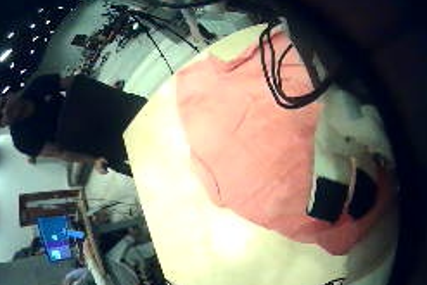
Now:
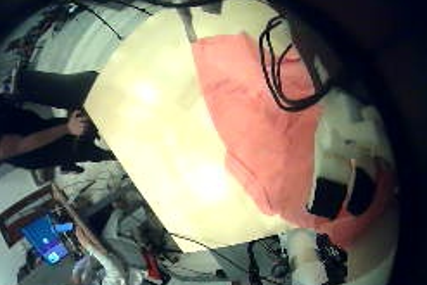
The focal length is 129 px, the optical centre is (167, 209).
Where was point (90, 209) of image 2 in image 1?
[105, 227]
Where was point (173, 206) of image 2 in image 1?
[175, 255]
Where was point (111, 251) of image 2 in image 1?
[109, 273]
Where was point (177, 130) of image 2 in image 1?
[195, 183]
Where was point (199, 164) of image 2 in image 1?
[209, 222]
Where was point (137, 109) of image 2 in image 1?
[165, 153]
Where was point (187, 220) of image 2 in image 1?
[185, 273]
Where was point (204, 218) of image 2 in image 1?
[202, 277]
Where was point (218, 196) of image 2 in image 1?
[221, 258]
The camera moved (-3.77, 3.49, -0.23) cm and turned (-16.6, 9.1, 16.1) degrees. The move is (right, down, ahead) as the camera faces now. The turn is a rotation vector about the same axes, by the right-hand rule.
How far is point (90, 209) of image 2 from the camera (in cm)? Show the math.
In image 1: (105, 227)
Lens distortion: too large to triangulate
Depth by eye ≈ 102.9 cm
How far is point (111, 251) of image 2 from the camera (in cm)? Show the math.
In image 1: (109, 273)
Lens distortion: too large to triangulate
Depth by eye ≈ 100.5 cm
